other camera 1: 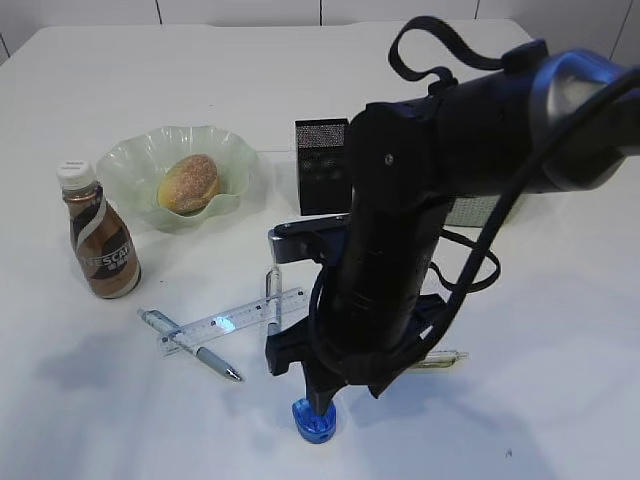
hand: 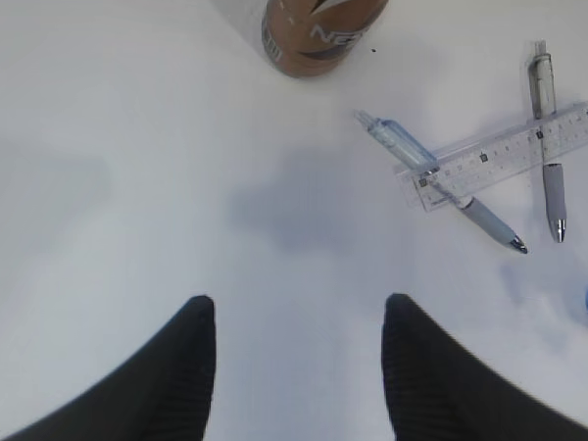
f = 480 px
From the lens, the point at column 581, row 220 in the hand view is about 14.1 inches away.
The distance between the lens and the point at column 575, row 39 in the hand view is 14.8 inches.
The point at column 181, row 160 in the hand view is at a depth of 11.3 inches.
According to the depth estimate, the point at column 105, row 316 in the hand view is 10.6 inches from the camera.
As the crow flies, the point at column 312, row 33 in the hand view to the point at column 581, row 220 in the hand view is 9.7 inches.
